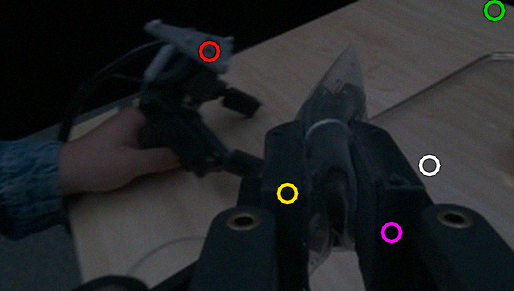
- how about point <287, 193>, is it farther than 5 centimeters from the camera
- yes
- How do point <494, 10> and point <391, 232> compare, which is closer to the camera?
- point <391, 232>
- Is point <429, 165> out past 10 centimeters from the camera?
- yes
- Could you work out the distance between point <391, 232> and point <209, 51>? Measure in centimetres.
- approx. 28.2 centimeters
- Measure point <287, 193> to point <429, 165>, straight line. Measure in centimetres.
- approx. 31.6 centimeters
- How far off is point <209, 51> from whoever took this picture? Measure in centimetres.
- approx. 33.3 centimeters
